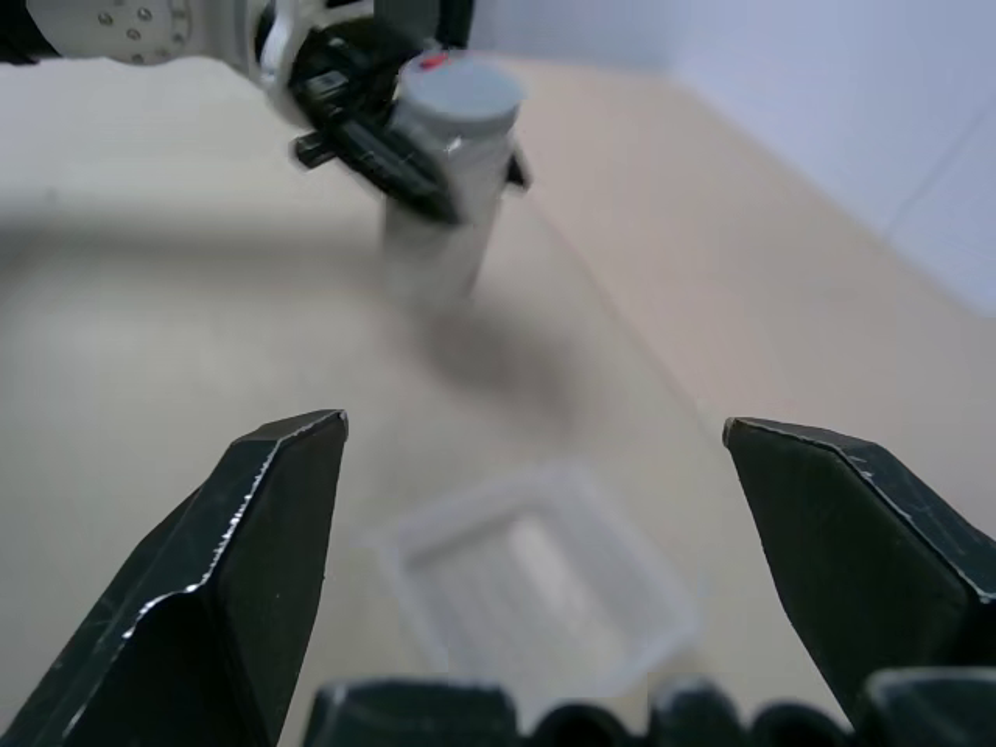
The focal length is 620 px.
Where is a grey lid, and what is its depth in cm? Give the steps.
Position in the image: (461, 94)
Opposite edges: (400, 80), (519, 105)
Span in pixels = √((519 - 400)² + (105 - 80)²) = 122 px
True span ≈ 5.1 cm
Distance = focal length · true span / span in pixels = 620 · 5.1 / 122 = 25.9 cm
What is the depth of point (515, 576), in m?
0.28
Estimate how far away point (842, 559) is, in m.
0.07
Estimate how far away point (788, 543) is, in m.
0.08
